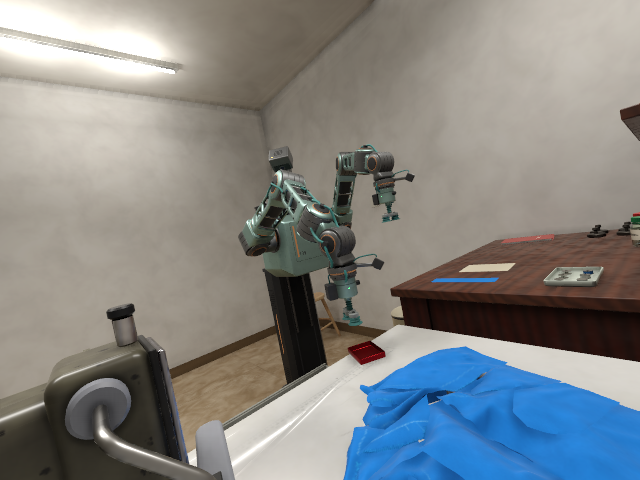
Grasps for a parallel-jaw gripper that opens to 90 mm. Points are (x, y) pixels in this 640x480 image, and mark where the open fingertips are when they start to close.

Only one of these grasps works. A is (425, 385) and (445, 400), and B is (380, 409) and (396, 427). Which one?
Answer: A

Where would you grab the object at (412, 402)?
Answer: [[404, 398], [421, 412]]

